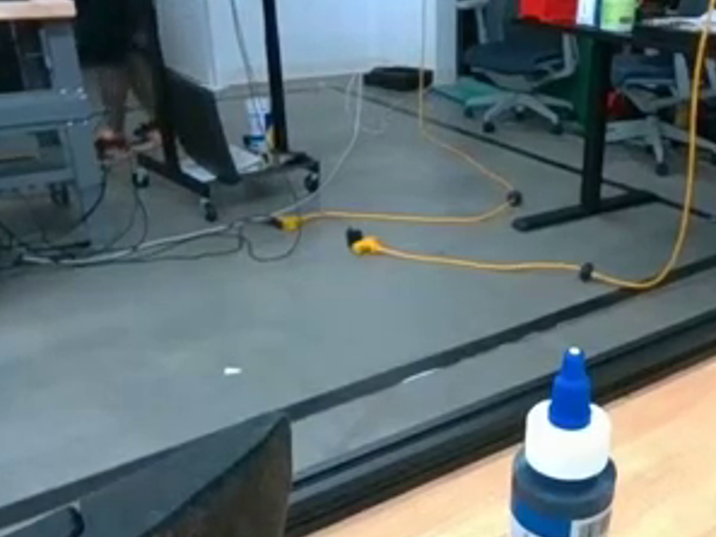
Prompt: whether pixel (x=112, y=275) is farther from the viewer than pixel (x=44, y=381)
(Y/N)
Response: Y.

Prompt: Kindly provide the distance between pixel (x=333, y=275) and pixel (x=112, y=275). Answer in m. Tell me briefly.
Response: Straight line: 0.70 m.

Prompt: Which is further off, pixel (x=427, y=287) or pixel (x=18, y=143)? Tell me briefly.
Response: Pixel (x=18, y=143) is further away.

